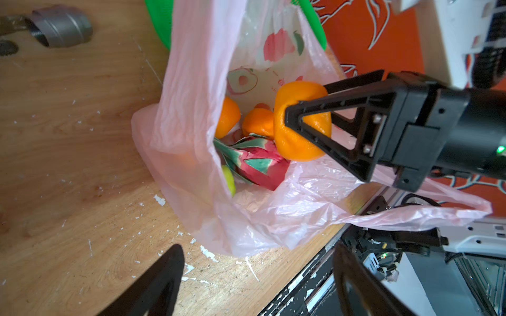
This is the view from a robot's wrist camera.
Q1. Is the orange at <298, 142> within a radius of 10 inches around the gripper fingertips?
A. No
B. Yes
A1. B

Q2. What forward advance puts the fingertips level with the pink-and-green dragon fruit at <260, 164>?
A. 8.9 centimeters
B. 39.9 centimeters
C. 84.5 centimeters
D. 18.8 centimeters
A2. D

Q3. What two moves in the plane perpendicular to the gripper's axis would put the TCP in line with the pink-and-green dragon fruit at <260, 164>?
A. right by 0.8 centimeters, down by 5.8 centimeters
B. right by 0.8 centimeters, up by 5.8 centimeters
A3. A

